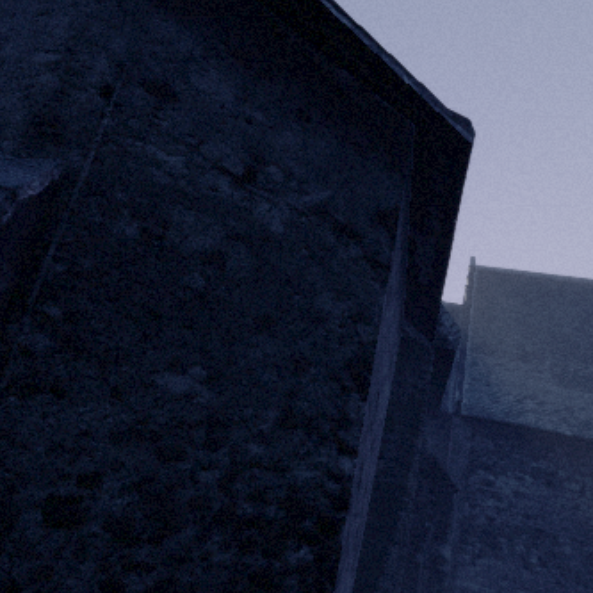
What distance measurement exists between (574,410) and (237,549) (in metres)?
15.0

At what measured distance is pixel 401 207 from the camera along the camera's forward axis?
581 centimetres

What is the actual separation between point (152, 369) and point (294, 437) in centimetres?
131

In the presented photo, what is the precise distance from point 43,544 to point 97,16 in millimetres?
3462

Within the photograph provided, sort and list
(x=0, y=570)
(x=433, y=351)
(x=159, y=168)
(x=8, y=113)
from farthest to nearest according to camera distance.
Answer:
(x=433, y=351) → (x=159, y=168) → (x=8, y=113) → (x=0, y=570)

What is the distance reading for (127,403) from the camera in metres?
3.63

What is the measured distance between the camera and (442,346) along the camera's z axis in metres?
11.1

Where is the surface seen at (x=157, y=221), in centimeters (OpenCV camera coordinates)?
(-100, -53, 394)

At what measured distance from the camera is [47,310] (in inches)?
133

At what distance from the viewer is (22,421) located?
321 cm

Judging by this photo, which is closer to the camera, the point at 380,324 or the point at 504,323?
the point at 380,324

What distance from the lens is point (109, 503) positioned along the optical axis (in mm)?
3479

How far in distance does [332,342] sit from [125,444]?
6.38 feet

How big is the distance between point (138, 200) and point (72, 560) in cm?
232

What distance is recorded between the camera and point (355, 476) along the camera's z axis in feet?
16.2

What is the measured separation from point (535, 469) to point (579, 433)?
4.84 ft

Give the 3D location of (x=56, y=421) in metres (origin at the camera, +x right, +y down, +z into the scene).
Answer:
(-1.46, 0.75, 3.33)

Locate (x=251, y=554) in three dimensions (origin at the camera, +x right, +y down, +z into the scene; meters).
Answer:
(-0.34, 1.83, 4.08)

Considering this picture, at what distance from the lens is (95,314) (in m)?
3.57

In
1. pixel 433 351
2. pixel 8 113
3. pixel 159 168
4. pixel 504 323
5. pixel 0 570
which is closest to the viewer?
pixel 0 570

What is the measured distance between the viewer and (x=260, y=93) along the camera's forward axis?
470cm

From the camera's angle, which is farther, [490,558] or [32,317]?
[490,558]

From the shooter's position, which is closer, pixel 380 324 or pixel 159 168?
pixel 159 168
